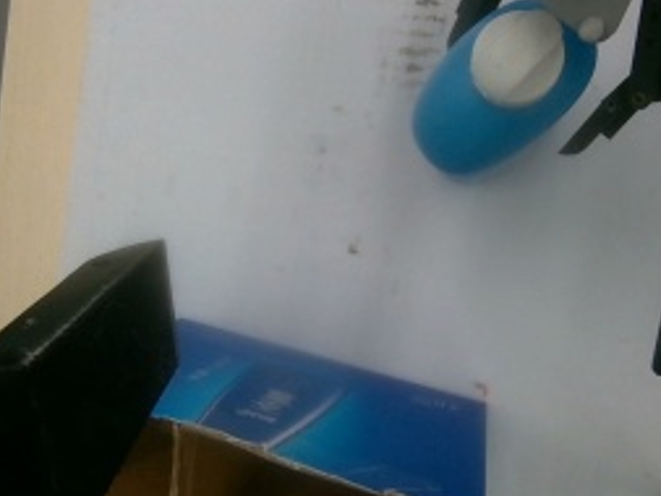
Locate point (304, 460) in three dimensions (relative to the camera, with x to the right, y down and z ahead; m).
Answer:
(-0.012, 0.101, 0.268)

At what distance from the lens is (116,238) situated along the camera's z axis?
1.528 feet

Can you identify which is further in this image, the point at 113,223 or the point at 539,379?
the point at 113,223

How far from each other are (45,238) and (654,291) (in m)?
0.48

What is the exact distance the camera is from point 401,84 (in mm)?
397

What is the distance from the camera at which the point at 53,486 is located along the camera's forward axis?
0.07 m

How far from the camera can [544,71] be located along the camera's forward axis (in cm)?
19.7

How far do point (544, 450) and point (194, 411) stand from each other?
24.7 centimetres

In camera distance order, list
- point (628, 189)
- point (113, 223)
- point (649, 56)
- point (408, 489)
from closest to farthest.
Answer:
point (649, 56)
point (408, 489)
point (628, 189)
point (113, 223)

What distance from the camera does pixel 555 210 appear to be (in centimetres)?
37.6

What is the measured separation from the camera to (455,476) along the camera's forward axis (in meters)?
0.28

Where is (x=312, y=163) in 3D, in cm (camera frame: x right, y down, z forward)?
(-1.3, -6.2, 41.8)

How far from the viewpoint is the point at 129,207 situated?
460mm

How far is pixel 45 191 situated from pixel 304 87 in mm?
246

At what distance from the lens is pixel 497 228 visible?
1.270ft

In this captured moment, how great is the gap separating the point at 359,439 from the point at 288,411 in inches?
1.74

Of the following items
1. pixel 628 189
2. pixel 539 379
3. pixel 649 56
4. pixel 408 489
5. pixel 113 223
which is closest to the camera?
pixel 649 56

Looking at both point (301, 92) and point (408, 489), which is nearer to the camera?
point (408, 489)

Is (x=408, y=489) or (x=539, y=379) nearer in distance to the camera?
(x=408, y=489)

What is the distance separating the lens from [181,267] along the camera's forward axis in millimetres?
453

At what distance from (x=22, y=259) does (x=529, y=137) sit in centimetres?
44.6

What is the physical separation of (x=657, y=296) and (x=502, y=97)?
0.775ft

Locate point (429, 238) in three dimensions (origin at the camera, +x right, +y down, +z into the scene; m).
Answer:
(0.071, -0.007, 0.400)
